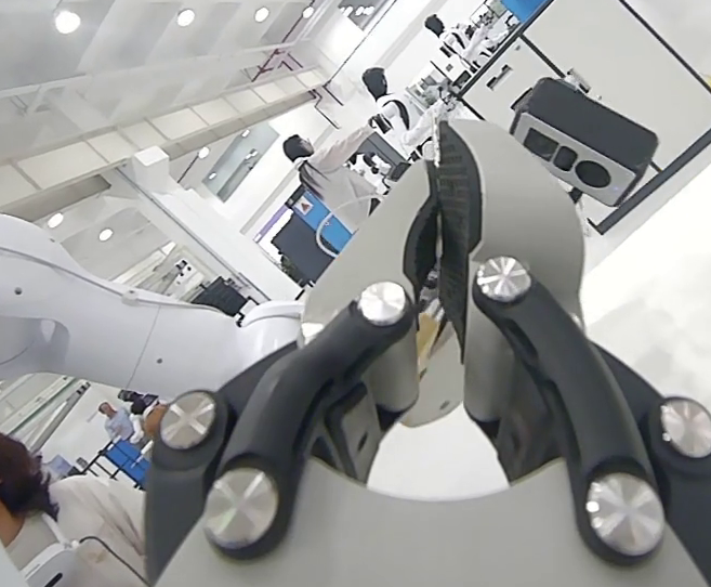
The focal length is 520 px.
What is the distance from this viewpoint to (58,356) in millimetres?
544

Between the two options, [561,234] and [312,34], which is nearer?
[561,234]

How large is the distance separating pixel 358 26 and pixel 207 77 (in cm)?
178.0

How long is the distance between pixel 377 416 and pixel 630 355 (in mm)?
415

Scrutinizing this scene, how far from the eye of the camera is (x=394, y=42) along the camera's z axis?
5.132m

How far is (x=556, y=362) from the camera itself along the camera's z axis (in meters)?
0.074

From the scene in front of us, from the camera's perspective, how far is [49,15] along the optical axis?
3.503 metres

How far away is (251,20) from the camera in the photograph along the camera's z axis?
5300 millimetres

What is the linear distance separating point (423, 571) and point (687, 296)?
44.2cm

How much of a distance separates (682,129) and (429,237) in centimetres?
242.3

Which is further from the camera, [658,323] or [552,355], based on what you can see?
[658,323]

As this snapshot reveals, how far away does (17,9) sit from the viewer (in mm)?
3232

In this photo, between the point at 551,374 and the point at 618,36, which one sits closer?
the point at 551,374

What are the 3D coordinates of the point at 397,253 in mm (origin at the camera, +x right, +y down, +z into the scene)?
(9, -8, 105)

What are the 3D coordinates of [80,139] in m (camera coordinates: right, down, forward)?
(-2.536, -1.400, 4.813)

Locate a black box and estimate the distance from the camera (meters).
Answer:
[586, 140], 0.222 meters

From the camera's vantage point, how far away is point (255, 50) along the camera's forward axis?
5560 millimetres

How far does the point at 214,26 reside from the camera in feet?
16.350
